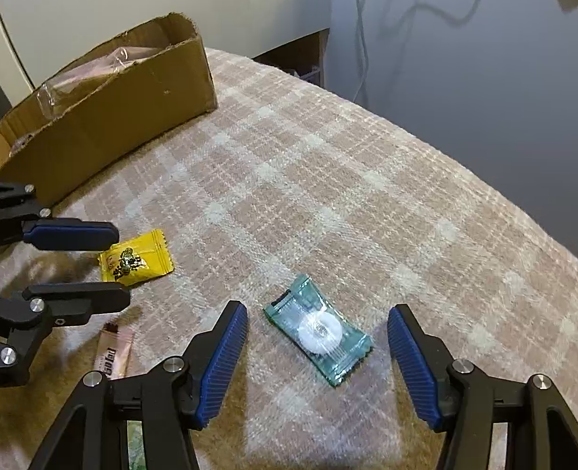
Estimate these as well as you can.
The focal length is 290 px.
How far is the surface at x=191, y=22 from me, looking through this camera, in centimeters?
18.1 cm
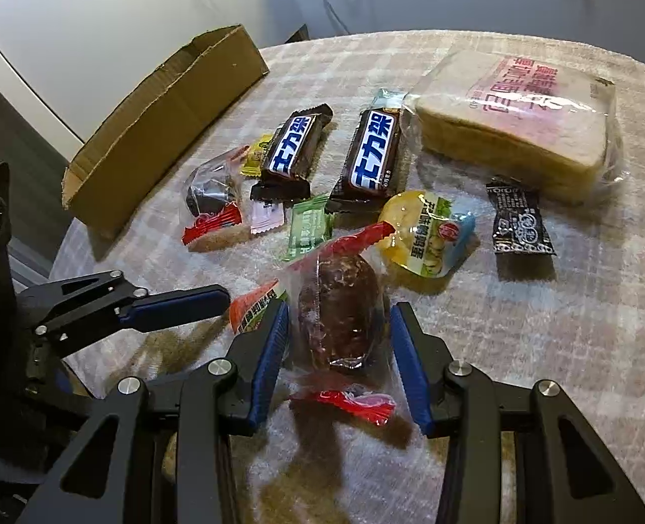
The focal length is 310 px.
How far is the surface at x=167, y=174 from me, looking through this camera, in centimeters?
26.7 cm
